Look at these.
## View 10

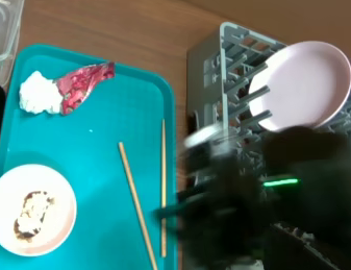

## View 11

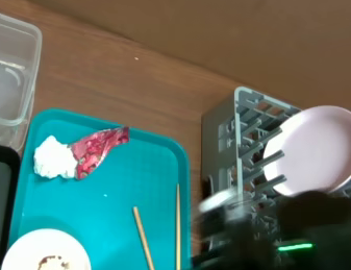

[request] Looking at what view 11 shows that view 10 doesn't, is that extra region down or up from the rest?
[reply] up
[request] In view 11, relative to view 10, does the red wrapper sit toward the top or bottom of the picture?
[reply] bottom
